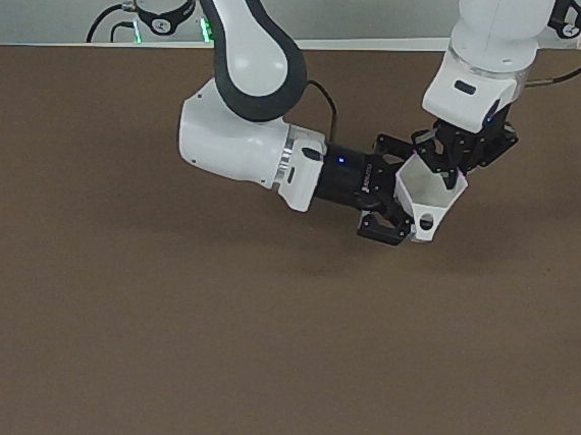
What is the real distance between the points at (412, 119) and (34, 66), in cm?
73.0
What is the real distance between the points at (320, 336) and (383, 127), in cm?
40.5
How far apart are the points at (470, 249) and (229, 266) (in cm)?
37.6
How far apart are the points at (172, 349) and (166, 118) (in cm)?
43.8
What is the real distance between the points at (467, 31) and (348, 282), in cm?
47.7
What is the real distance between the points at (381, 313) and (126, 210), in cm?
44.6
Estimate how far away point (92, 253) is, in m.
0.970
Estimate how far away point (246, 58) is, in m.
0.660
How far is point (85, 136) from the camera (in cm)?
110.3
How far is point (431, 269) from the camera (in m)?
0.967
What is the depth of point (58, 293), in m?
0.931
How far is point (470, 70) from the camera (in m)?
0.620
